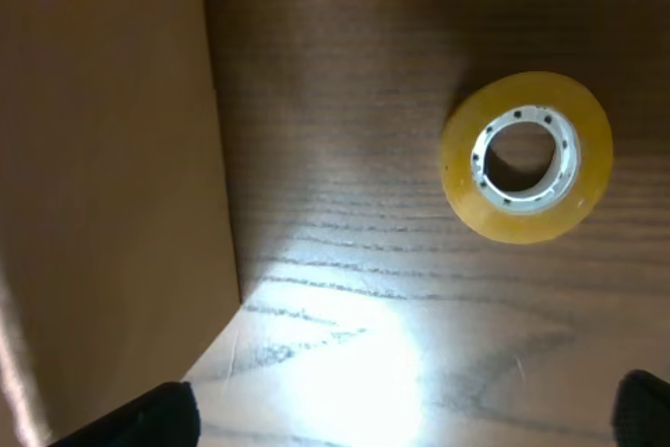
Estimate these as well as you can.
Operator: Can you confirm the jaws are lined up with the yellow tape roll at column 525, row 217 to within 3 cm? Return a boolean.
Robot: false
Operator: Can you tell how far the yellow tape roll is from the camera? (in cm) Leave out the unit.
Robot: 15.1
